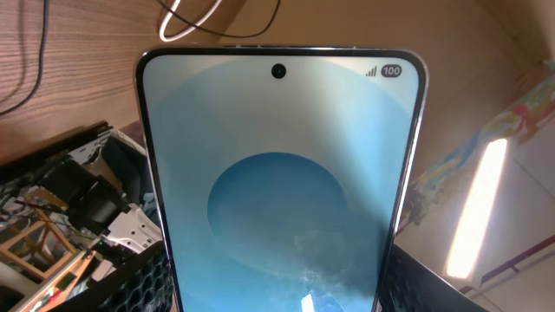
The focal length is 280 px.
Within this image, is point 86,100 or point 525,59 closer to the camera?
point 86,100

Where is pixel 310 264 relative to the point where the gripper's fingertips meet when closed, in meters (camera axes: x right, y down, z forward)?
(0.011, 0.001, -0.006)

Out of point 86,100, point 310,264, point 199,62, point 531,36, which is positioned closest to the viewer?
point 199,62

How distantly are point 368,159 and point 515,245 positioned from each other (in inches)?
110.04

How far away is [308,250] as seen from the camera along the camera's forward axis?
87 millimetres

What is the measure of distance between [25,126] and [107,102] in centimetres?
16.7

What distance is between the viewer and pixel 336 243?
87 millimetres

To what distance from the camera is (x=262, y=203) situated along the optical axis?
0.267 feet

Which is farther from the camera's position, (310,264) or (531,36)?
(531,36)

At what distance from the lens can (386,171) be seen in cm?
7.7

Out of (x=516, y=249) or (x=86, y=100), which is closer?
(x=86, y=100)

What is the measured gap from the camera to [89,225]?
1.497ft

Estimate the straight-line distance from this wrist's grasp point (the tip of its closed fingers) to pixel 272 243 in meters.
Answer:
0.011

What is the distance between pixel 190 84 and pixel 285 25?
0.829 meters

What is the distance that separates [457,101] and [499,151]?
1.647m

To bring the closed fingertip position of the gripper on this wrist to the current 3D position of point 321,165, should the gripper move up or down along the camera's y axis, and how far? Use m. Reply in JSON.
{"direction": "up", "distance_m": 0.031}

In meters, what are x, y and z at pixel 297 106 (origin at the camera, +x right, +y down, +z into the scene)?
(0.005, -0.013, 0.071)

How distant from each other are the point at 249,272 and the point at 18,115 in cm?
42.9

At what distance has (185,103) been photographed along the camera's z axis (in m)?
0.072

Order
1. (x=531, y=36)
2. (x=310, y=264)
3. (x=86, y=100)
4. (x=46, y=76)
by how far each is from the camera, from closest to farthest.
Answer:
(x=310, y=264) → (x=46, y=76) → (x=86, y=100) → (x=531, y=36)

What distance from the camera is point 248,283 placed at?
92mm

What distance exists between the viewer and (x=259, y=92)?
2.76 inches

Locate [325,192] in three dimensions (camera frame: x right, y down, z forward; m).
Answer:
(0.014, 0.010, 0.080)

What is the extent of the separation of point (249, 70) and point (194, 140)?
2.3 centimetres

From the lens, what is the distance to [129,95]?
0.595m

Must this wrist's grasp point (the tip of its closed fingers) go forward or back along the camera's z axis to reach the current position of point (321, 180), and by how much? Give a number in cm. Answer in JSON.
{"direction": "back", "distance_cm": 1.7}

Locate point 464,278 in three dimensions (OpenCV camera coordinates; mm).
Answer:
(1334, 873, 1991)
